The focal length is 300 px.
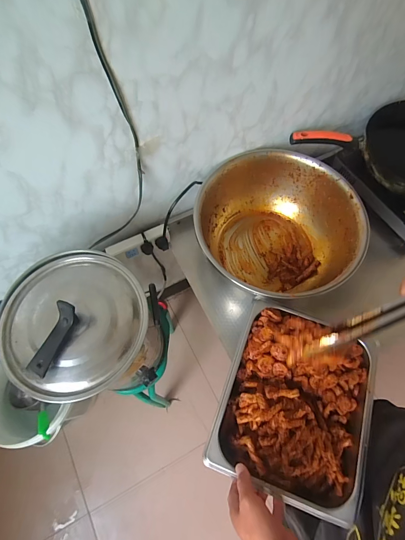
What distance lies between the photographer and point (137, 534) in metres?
1.043

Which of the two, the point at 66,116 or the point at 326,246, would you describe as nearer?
the point at 66,116

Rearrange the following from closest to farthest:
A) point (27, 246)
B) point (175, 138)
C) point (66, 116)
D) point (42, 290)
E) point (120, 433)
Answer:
point (66, 116) → point (42, 290) → point (175, 138) → point (27, 246) → point (120, 433)

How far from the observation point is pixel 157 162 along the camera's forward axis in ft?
2.105

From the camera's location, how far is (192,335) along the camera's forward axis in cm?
134.9

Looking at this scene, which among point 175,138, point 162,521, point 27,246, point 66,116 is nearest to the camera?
point 66,116

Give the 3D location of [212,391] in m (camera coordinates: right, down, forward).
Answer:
(0.041, 0.510, 1.243)

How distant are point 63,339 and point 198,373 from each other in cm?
88.8

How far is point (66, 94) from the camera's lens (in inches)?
17.29

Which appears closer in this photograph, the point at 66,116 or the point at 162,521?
the point at 66,116

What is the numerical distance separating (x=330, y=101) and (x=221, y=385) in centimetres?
107.2

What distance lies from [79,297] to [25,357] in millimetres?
125

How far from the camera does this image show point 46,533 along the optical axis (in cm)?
104.3

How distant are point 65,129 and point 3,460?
4.387ft

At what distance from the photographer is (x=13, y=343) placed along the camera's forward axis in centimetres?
49.7

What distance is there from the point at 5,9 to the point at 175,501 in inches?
53.51

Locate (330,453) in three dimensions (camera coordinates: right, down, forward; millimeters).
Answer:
(229, 328, 529)

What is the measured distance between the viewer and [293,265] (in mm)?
800

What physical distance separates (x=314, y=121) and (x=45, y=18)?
64.0cm

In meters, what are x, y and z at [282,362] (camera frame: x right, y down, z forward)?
(0.153, 0.176, 0.565)

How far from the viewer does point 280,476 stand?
1.675 feet

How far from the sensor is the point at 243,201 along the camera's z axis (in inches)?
33.66

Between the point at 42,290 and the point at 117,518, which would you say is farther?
the point at 117,518
